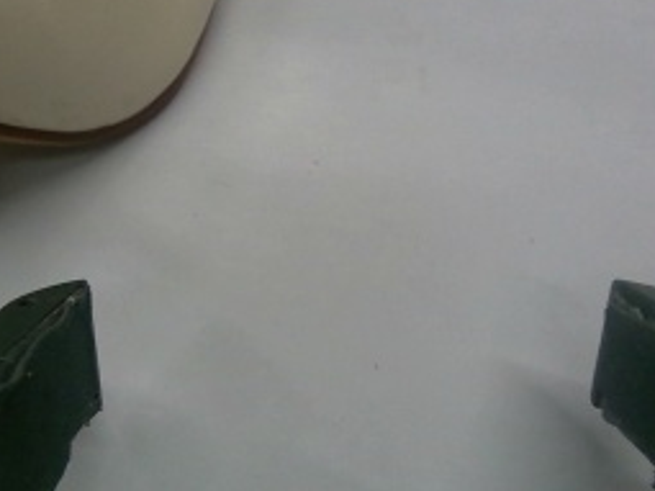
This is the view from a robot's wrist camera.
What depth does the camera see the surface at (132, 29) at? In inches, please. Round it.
6 inches
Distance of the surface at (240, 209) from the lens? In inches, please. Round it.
5 inches
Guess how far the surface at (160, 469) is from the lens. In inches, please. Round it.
4 inches
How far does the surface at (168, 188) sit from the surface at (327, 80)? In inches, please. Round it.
2 inches
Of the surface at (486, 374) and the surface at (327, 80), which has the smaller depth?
the surface at (486, 374)
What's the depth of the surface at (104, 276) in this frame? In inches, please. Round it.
5 inches
